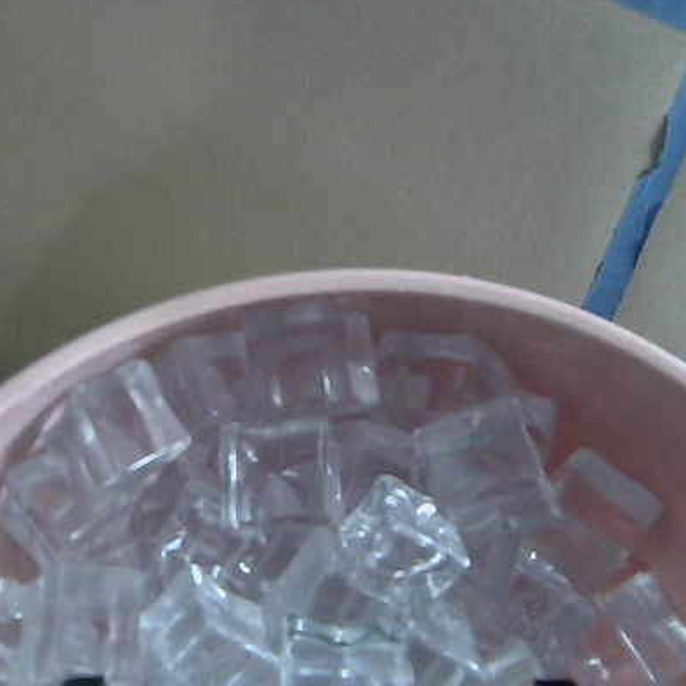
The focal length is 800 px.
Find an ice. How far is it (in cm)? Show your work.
Position in the image: (311, 356)
Opposite edges: (249, 357), (374, 357)
Size in the image = 374 - 249 = 125 px
Physical size ≈ 2.7 cm
Distance = focal length × physical size / size in the image = 800 × 2.7 / 125 = 17.3 cm
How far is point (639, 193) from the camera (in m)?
0.232
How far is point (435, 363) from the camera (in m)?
0.176
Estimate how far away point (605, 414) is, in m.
0.167
